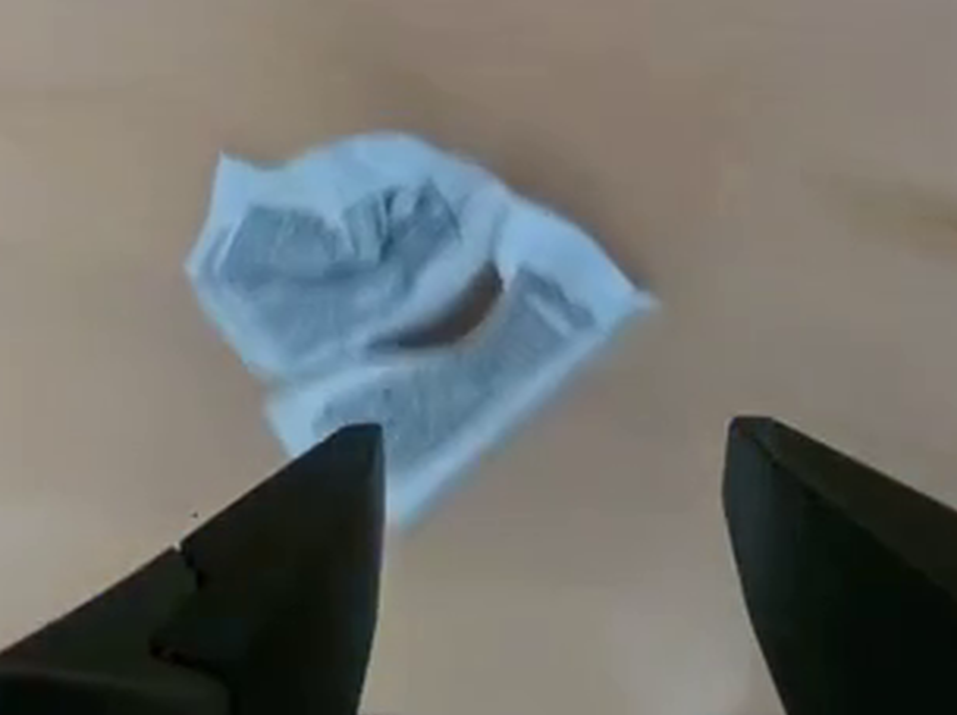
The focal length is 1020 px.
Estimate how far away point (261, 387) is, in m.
0.163
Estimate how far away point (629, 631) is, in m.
0.181
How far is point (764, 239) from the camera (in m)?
0.150
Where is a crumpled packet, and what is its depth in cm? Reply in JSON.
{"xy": [396, 305], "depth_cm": 15.2}
